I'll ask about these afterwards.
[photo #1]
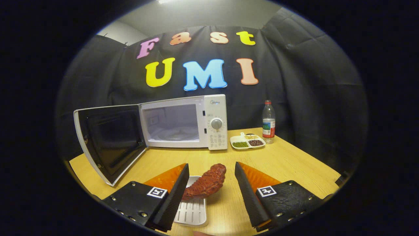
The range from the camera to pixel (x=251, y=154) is thirty-four centimetres.
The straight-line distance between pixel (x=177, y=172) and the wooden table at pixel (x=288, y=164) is thirty-one centimetres.
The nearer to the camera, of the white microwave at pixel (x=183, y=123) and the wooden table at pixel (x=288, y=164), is the wooden table.
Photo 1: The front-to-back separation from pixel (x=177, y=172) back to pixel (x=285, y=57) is fifty centimetres.
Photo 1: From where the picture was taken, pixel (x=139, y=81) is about eighty-one centimetres away.
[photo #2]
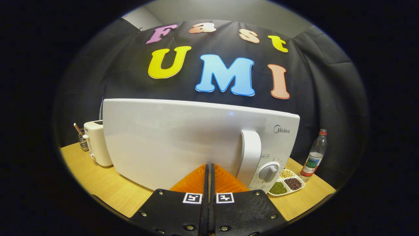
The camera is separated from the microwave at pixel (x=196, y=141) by thirteen centimetres.
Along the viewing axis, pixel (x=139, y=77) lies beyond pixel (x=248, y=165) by forty-nine centimetres.
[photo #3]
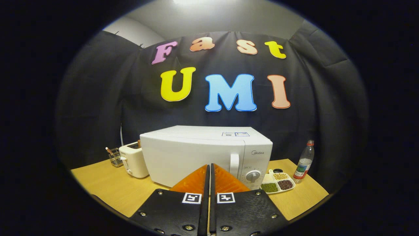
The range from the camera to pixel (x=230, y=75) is seventy centimetres.
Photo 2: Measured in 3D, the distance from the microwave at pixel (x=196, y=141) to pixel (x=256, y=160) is eight centimetres.
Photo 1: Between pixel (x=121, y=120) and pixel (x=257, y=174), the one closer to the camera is pixel (x=257, y=174).
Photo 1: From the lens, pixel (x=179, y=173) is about ten centimetres away.
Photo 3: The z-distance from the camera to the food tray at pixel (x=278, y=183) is twenty-seven centimetres.
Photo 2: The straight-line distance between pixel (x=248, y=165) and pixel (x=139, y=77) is eighty-three centimetres.
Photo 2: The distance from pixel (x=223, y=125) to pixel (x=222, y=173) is seven centimetres.
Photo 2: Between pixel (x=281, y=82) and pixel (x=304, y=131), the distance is forty-one centimetres.
